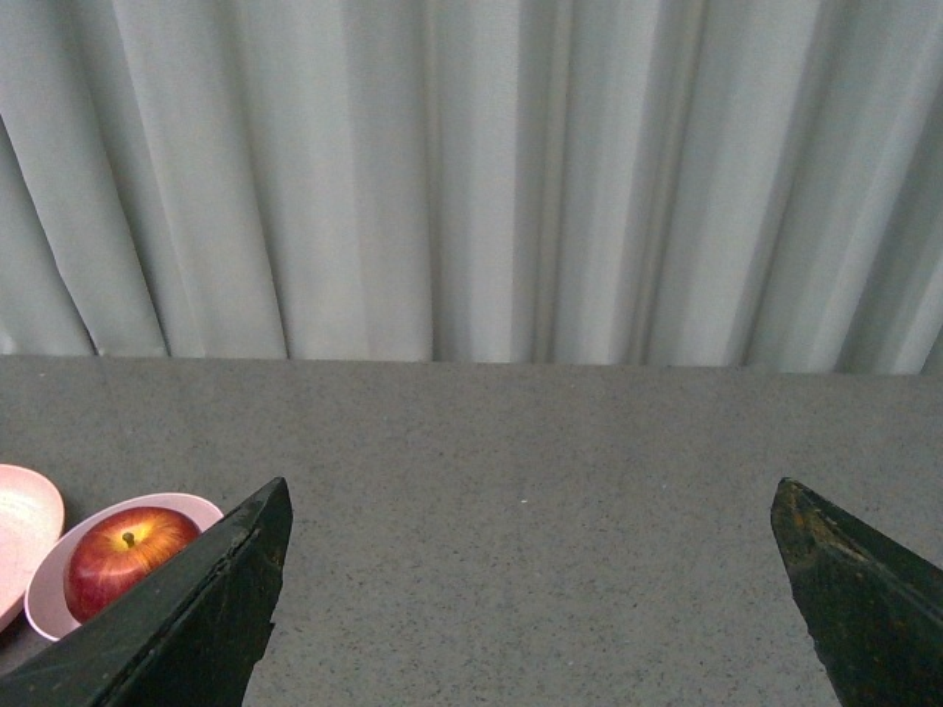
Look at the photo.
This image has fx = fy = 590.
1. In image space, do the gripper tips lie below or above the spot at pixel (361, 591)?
In the picture, the gripper tips are above the spot at pixel (361, 591).
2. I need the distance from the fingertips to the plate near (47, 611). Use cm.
42.0 centimeters.
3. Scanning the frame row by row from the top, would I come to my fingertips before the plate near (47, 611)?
Yes.
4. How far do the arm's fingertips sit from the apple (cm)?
My estimate: 34.7 centimeters.
